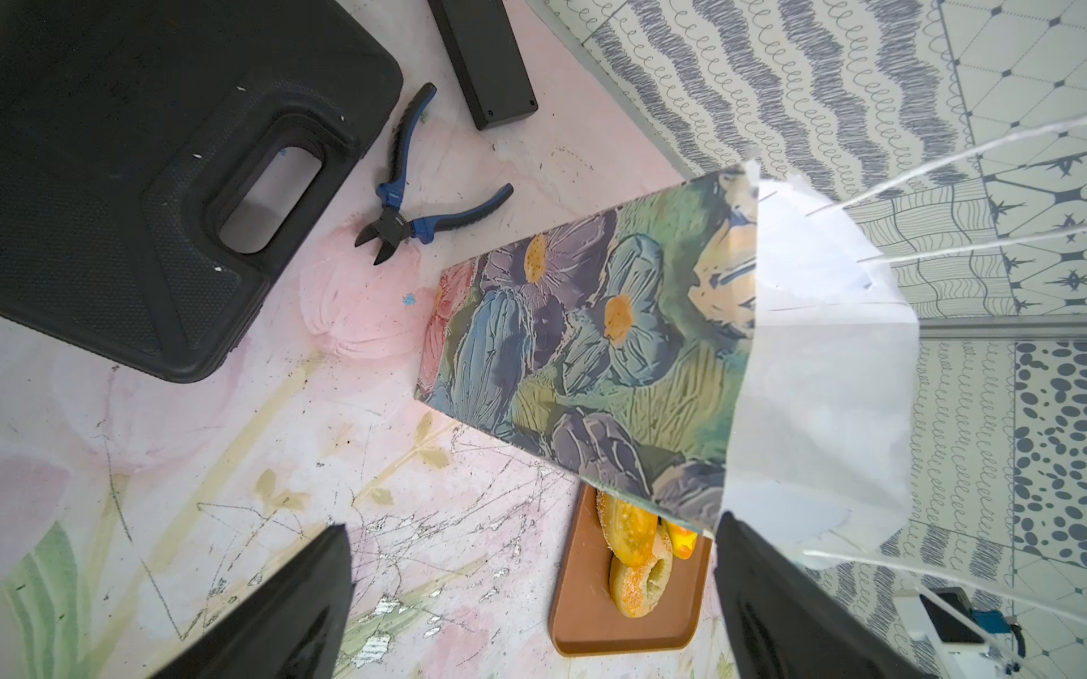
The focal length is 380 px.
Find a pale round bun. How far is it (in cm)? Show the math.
Pixel: (640, 583)
Opposite edges: (612, 596), (672, 557)
Size in the image = √((672 - 612)² + (596 - 557)²) = 72 px
Real size ≈ 8.5 cm
Distance from the camera = focal length · real size / size in the image = 380 · 8.5 / 72 = 44.9 cm
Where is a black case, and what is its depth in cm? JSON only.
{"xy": [156, 100], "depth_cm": 19.1}
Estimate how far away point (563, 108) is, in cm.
42.3
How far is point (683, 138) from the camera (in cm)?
53.0
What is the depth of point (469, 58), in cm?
33.8
